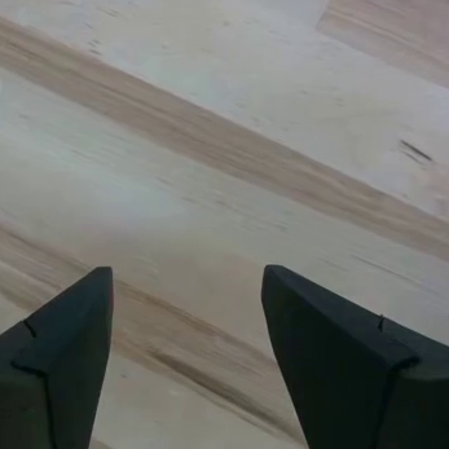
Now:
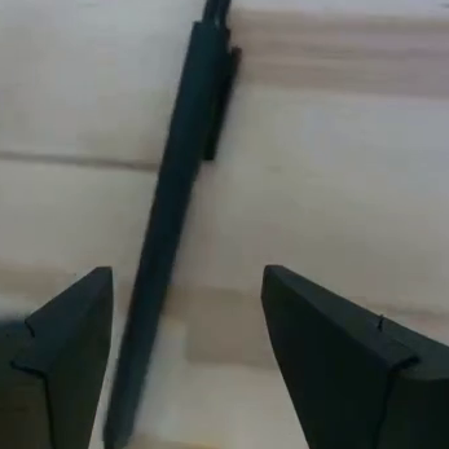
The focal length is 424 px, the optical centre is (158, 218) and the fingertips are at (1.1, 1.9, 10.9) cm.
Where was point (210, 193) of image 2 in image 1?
out of view
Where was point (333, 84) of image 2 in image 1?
[20, 72]
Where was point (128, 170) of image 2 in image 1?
out of view
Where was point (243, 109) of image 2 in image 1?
out of view
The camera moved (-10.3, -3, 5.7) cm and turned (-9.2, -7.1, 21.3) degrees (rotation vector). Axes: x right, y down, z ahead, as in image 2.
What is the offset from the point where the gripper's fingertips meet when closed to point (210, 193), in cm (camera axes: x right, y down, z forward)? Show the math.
Match in image 1: out of view, so can't triangulate
Estimated depth ≈ 12.1 cm
Right of the camera = (x − centre x) × depth / focal length = (210 − 158) × 12.1 / 424 = 1.5 cm
Down from the camera = (y − centre y) × depth / focal length = (193 − 218) × 12.1 / 424 = -0.7 cm
From the fingertips = (right, down, depth) − fingertips = (1.5, -0.7, 12.1) − (1.1, 1.9, 10.9) = (0.4, -2.6, 1.2) cm
Is that point where the fingertips would close? no
